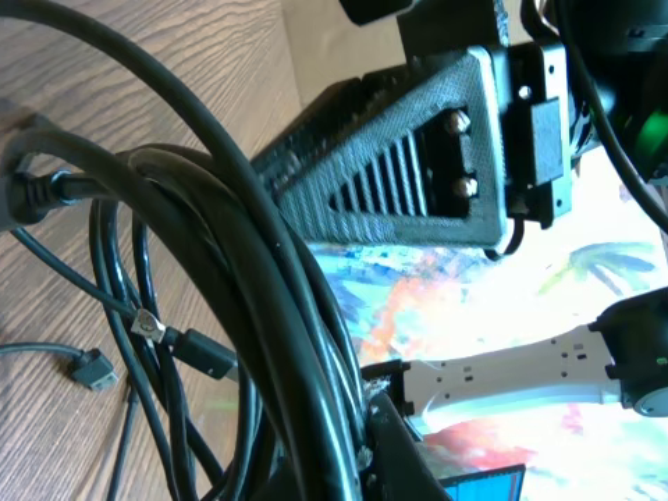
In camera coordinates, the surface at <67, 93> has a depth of twenty-four centimetres.
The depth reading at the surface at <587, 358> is thirty-eight centimetres.
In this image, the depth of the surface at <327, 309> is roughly eight centimetres.
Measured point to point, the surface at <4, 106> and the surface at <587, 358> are forty-four centimetres apart.
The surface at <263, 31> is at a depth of sixty-three centimetres.
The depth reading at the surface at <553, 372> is thirty-nine centimetres.
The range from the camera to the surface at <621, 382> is thirty-six centimetres.
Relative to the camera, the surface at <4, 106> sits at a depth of twenty-one centimetres.
